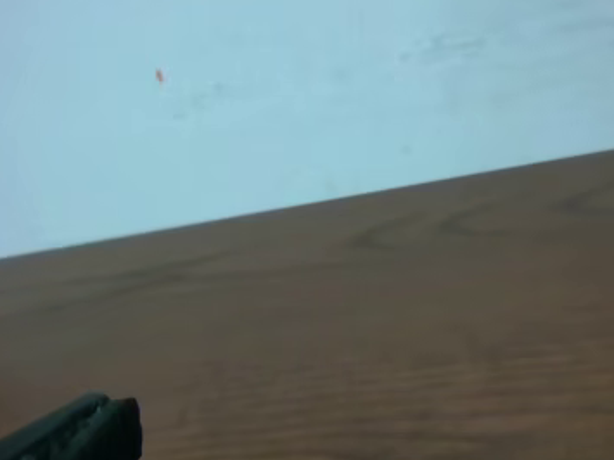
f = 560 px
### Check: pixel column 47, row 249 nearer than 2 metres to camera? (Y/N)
Y.

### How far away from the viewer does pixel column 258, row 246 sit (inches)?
23.0 inches.

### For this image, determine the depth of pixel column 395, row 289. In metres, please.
0.465 metres.

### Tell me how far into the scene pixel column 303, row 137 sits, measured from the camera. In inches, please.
23.8 inches.

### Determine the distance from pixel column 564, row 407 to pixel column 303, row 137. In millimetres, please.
383 millimetres.

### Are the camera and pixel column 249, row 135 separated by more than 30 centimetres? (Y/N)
Y.

